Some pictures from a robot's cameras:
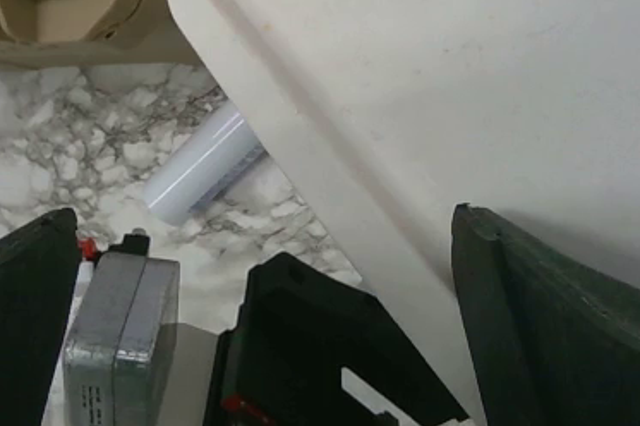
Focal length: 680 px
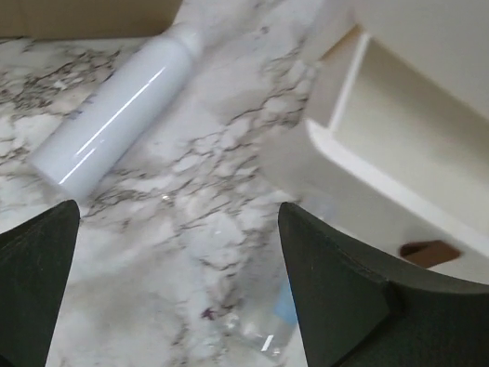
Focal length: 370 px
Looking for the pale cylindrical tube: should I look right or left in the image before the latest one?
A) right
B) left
B
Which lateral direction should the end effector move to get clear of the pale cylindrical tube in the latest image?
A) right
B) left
A
